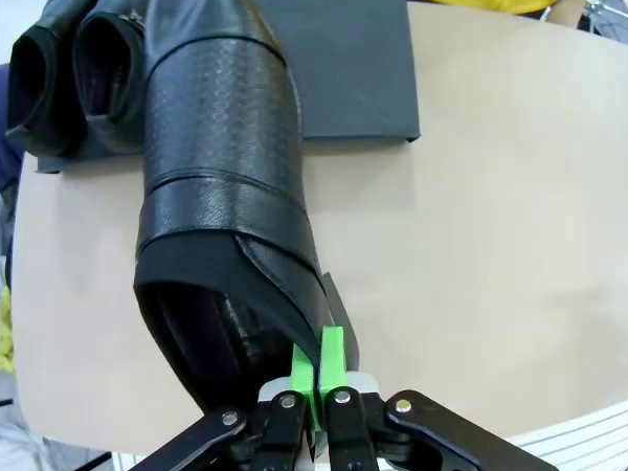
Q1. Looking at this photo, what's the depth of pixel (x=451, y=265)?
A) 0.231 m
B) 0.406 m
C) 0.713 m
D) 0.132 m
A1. B

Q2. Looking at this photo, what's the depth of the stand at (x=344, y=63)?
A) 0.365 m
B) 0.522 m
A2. A

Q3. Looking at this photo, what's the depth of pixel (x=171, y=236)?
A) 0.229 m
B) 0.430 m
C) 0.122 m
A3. C

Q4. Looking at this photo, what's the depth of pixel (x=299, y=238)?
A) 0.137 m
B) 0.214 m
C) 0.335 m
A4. A

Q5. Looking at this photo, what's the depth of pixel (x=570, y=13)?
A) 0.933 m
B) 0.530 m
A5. B

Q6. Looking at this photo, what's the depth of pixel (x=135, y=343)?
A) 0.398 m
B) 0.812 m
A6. A

